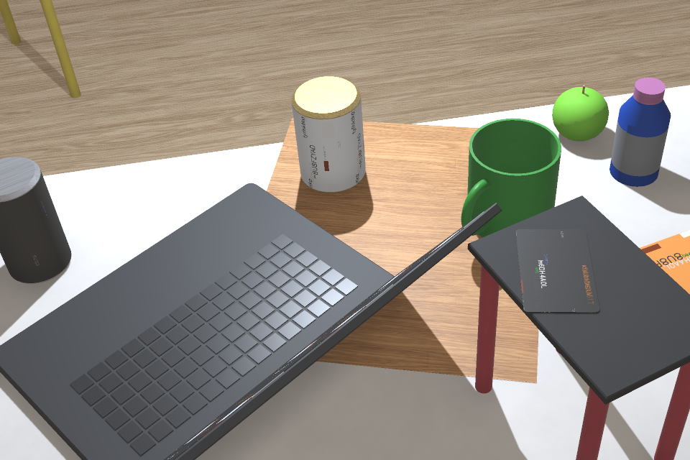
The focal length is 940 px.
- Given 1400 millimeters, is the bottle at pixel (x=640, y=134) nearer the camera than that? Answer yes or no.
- yes
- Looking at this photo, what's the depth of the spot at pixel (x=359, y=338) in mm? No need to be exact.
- approximately 895 millimeters
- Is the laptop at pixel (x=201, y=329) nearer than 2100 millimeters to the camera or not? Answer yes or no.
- yes
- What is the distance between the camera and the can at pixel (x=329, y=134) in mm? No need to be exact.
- approximately 986 millimeters
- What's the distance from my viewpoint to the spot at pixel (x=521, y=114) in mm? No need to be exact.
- approximately 1129 millimeters
